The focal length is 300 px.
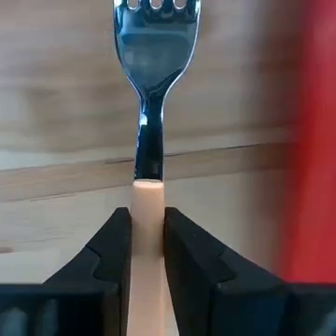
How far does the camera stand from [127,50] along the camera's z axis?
0.090 meters

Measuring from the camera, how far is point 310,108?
132 mm

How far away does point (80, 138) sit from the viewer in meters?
0.130

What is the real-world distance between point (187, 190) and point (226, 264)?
7.7cm

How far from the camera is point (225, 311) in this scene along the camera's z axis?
57mm

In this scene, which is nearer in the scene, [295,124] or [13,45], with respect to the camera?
[13,45]

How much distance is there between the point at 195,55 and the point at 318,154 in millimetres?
69

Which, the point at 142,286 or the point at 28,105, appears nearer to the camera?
the point at 142,286

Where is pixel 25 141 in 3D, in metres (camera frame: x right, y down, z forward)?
(-0.064, -0.012, 0.128)

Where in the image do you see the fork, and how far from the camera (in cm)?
(149, 112), 9.5 cm

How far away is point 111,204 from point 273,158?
0.076m

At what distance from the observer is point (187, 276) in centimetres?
7.6

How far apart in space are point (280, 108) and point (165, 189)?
0.060 m

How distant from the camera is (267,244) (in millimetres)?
160

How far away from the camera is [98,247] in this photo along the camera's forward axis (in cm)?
7.2

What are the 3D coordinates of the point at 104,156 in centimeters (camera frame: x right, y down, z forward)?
(-2.9, -0.5, 13.4)

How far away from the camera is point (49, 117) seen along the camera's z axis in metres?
0.124

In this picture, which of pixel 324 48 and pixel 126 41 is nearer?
pixel 126 41
